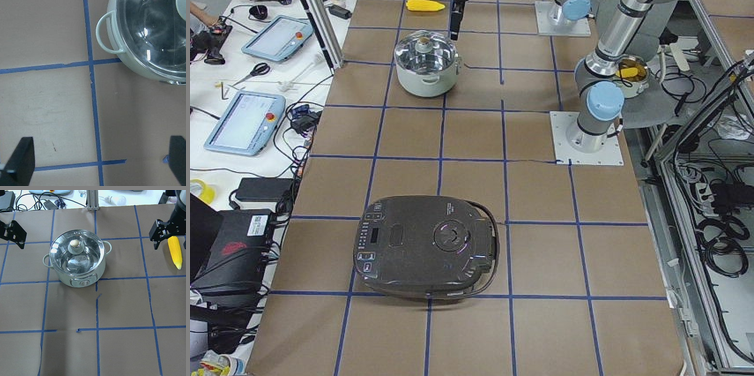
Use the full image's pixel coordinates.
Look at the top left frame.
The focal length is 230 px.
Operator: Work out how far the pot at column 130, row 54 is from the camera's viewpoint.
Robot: 36 centimeters
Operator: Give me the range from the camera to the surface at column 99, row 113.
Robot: 51 centimeters
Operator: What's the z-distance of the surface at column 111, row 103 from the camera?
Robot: 51 centimeters
